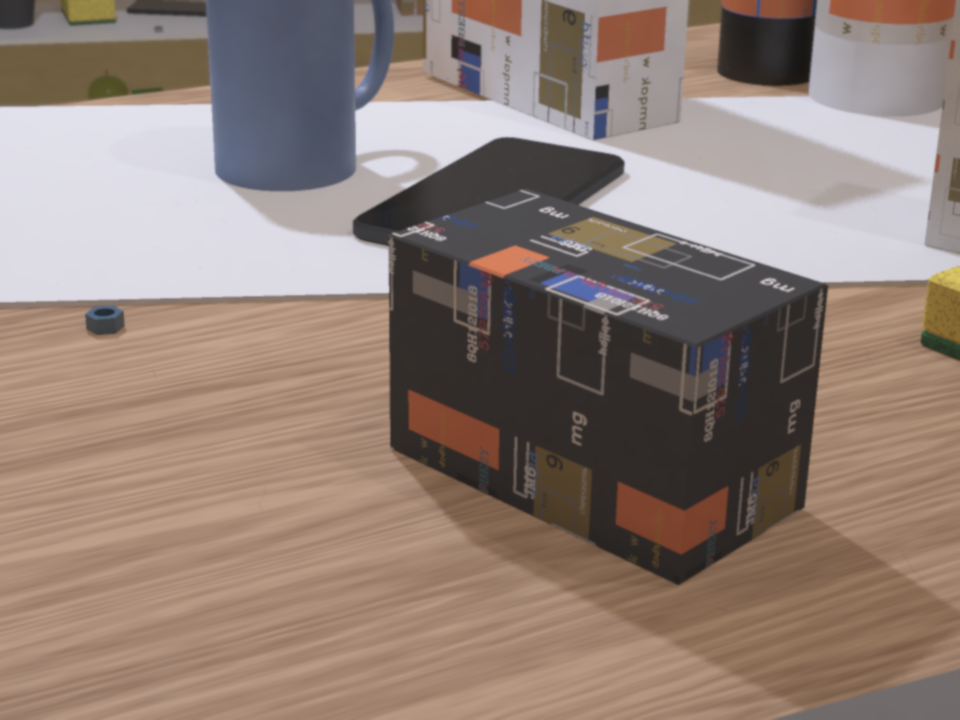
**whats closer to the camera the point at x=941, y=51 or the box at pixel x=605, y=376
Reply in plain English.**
Between the box at pixel x=605, y=376 and the point at x=941, y=51, the nearer to the camera turns out to be the box at pixel x=605, y=376.

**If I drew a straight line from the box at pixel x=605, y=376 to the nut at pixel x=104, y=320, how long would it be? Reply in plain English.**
In the real scene, the box at pixel x=605, y=376 and the nut at pixel x=104, y=320 are separated by 24.5 cm, point to point.

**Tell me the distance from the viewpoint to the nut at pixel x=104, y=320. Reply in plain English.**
Seen from the camera, the nut at pixel x=104, y=320 lies at a depth of 66.5 cm.

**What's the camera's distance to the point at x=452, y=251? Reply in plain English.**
From the lens, the point at x=452, y=251 is about 53.8 cm away.

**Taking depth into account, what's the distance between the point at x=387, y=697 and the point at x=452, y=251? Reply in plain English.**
Measured point to point, the point at x=387, y=697 and the point at x=452, y=251 are 14.9 cm apart.

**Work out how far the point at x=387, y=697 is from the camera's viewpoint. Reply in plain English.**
The point at x=387, y=697 is at a depth of 45.6 cm.

